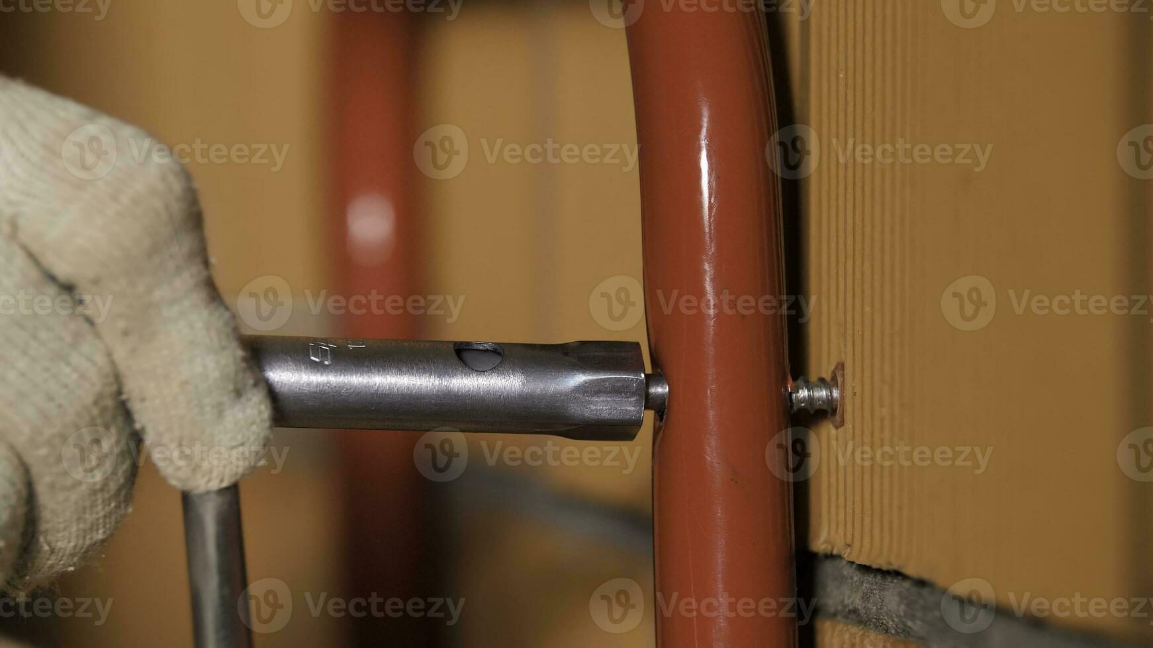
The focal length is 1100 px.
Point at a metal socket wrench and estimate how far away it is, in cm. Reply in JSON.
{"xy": [459, 385], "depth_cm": 20.7}
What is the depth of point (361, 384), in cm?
20.0
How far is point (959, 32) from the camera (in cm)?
27.4
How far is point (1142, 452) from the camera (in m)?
0.224
